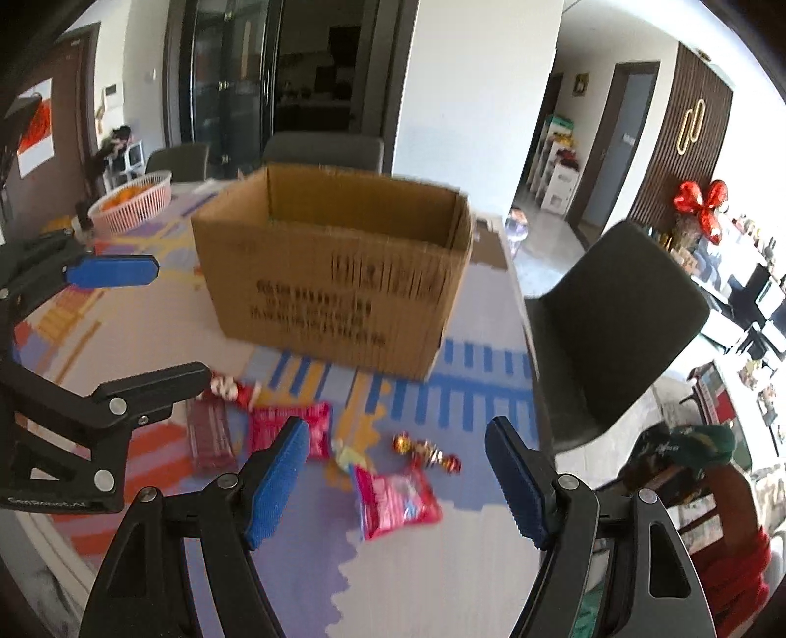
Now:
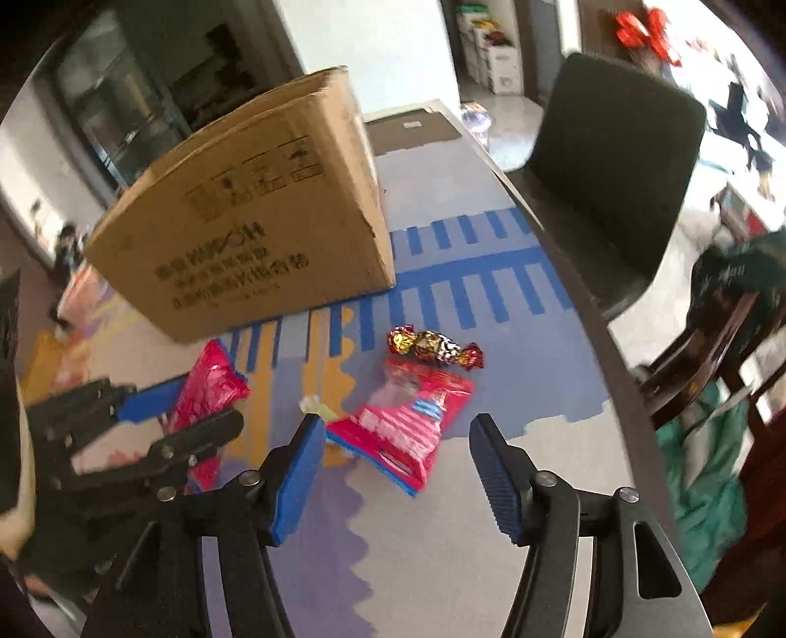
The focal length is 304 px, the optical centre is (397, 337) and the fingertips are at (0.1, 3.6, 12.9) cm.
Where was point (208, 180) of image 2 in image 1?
[357, 258]
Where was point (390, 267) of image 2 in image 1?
[431, 369]
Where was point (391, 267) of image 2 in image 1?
[431, 368]
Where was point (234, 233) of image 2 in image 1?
[348, 299]
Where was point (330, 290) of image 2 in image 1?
[383, 365]
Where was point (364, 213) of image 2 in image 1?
[442, 335]
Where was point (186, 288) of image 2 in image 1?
[274, 307]
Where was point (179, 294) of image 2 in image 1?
[263, 307]
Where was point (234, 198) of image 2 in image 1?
[368, 281]
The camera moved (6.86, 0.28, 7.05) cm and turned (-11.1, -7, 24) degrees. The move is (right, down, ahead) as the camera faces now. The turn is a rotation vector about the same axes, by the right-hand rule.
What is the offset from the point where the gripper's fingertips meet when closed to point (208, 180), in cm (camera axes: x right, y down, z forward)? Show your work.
Same point in image 1: (357, 258)
Lens distortion: too large to triangulate
Estimated depth ≈ 11.9 cm
Right of the camera ≈ -9.8 cm
Down from the camera ≈ -8.2 cm
Offset = (right, down, depth) - fingertips = (-9.8, -8.2, 11.9) - (0.1, 3.6, 12.9) = (-9.9, -11.8, -1.0) cm
Is that point where the fingertips would close? no
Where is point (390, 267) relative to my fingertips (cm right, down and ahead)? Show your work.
Same point in image 1: (431, 369)
Lens distortion: small
Without the rotation = (431, 369) rotated by (11.1, 7, -24) degrees = (467, 287)
Parallax in x = 467 - 390 = 77 px
Pixels from centre = 467 - 397 = 70 px
Depth = (focal length × move right - pixels from centre × move ahead) / parallax = (304 × 6.86 - 70 × 7.05) / 77 = (2085.44 - 493.5) / 77 = 1591.94 / 77 = 20.7 cm
Right of the camera = (x - centre x) × depth / focal length = (390 - 397) × 20.7 / 304 = -0.5 cm
Down from the camera = (y - centre y) × depth / focal length = (267 - 337) × 20.7 / 304 = -4.8 cm
Offset = (right, down, depth) - fingertips = (-0.5, -4.8, 20.7) - (0.1, 3.6, 12.9) = (-0.6, -8.4, 7.8) cm
Is that point where the fingertips would close? no
